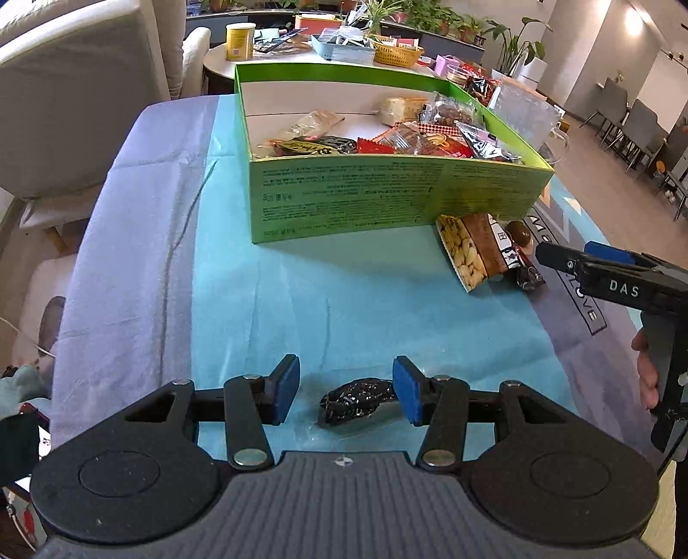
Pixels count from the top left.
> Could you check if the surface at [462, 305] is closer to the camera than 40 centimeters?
Yes
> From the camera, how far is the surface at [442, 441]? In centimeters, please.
6.6
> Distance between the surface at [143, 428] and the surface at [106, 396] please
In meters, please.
0.114
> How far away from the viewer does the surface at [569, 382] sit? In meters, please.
0.192
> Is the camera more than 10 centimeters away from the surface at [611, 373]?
Yes
